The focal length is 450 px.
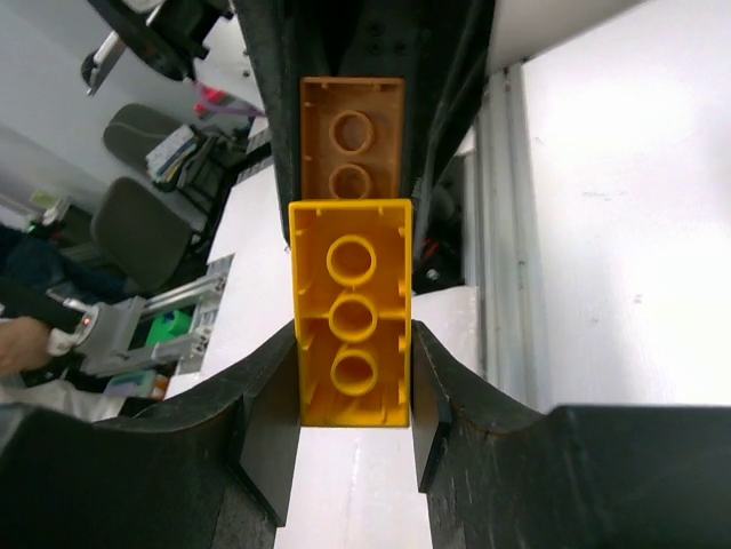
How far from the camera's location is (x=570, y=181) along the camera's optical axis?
0.492 metres

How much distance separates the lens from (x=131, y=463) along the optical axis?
0.047m

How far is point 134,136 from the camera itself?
260.4 cm

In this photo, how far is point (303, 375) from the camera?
123 mm

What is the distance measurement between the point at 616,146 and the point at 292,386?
1.588ft

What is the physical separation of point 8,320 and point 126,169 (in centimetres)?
210.3

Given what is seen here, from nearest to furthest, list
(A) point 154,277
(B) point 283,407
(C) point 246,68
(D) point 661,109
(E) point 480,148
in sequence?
(B) point 283,407, (C) point 246,68, (D) point 661,109, (E) point 480,148, (A) point 154,277

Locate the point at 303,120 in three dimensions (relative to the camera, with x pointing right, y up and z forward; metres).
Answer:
(-0.022, 0.045, 0.135)

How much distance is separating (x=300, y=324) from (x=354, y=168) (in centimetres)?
5.2

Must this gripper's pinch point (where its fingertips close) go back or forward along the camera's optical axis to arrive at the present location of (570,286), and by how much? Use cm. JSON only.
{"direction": "forward", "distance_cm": 28.6}

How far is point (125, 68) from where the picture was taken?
2.465 meters

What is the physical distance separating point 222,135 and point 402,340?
2.725 metres

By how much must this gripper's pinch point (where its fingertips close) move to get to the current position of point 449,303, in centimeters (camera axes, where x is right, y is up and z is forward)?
(8.8, -1.7, 35.4)

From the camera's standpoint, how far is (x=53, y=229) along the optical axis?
2411mm

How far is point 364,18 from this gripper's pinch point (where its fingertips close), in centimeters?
10.9

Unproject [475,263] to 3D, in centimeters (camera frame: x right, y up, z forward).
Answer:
(11.4, 0.9, 51.3)

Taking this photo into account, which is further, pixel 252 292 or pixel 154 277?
pixel 154 277

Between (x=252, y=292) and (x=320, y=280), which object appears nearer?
(x=320, y=280)

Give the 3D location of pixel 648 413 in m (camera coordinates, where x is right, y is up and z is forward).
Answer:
(0.021, -0.011, 0.034)

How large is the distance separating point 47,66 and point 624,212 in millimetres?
2894

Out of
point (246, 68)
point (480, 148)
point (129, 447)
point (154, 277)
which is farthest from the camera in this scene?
point (154, 277)

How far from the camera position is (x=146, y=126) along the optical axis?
8.637ft

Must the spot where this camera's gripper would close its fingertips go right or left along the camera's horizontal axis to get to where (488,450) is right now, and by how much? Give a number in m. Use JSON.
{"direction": "right", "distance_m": 0.017}

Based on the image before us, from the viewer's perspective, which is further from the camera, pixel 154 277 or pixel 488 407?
pixel 154 277

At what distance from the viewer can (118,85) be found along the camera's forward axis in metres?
2.524

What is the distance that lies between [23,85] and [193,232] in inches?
45.89

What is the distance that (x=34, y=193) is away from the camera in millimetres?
2578
